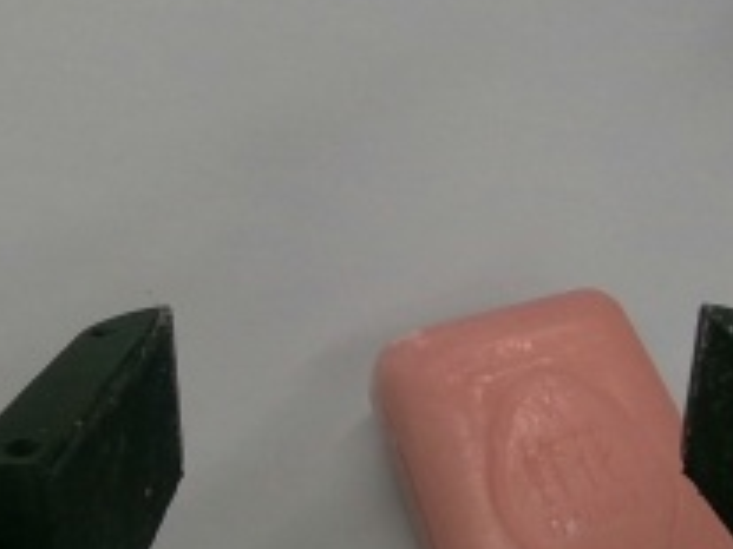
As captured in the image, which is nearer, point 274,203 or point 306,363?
point 306,363

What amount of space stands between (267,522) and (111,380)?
8.2 cm

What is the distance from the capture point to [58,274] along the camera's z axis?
18.3 centimetres

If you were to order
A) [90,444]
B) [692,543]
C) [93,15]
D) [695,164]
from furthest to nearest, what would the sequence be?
[93,15] > [695,164] > [692,543] > [90,444]

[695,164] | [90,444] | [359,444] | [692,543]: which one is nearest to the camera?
[90,444]

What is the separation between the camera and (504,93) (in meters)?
0.222

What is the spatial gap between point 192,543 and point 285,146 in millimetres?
106

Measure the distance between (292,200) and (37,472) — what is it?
0.454ft

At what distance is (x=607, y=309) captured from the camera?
0.153 m

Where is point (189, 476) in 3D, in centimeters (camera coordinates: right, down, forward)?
(-3.7, 4.2, 15.8)

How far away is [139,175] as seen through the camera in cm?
20.0

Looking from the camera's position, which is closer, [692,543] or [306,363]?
[692,543]

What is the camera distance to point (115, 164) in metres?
0.202

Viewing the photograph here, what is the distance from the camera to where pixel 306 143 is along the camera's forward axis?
0.209 metres

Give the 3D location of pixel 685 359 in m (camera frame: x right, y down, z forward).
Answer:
(0.074, 0.020, 0.178)

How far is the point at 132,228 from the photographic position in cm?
19.1

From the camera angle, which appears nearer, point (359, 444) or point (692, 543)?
point (692, 543)

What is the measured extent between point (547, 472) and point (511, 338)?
0.089 ft

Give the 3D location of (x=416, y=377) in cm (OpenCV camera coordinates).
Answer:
(0.9, 1.9, 14.2)

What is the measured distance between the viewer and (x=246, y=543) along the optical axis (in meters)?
0.151

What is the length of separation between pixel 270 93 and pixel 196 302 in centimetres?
7.0

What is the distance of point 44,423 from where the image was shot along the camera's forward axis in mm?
71

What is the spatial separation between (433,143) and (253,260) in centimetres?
6.0
